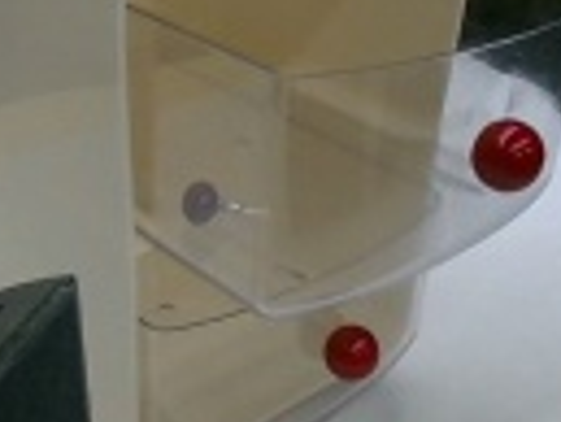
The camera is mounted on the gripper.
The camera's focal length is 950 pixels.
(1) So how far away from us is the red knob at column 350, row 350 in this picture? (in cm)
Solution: Estimated at 28.3 centimetres.
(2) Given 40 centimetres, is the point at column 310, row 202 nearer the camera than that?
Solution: yes
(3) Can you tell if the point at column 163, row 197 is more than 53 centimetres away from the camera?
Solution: no
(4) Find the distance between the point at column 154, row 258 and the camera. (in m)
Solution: 0.250 metres from the camera.
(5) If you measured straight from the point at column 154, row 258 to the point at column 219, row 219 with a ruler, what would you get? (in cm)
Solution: Approximately 4.3 centimetres.
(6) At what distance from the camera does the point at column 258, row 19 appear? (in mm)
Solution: That's 358 millimetres.
